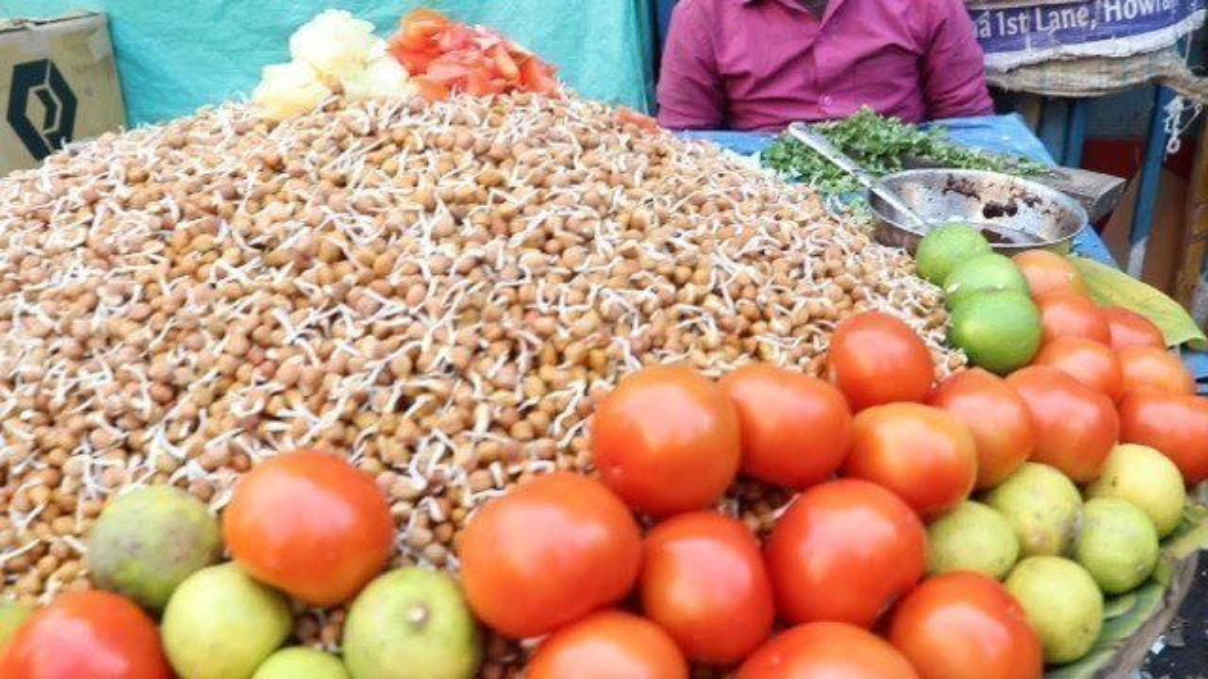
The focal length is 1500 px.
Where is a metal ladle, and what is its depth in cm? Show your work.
Location: (857, 172)
Edges: (789, 125), (929, 229)
Size in pixels = √((929 - 789)² + (229 - 125)²) = 174 px
Actual size ≈ 12.3 cm
Distance = focal length × actual size / size in pixels = 1500 × 12.3 / 174 = 106.0 cm
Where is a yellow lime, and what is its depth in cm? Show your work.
Location: (1142, 483)
Edges: (1107, 463), (1182, 510)
Size in pixels = √((1182 - 1107)² + (510 - 463)²) = 89 px
Actual size ≈ 4.2 cm
Distance = focal length × actual size / size in pixels = 1500 × 4.2 / 89 = 70.8 cm
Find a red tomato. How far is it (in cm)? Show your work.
Location: (548, 555)
Edges: (465, 591), (633, 517)
Size in pixels = √((633 - 465)² + (591 - 517)²) = 184 px
Actual size ≈ 7.3 cm
Distance = focal length × actual size / size in pixels = 1500 × 7.3 / 184 = 59.5 cm
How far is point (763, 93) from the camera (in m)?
1.291
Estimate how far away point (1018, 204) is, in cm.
95.6
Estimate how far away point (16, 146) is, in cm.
126.5
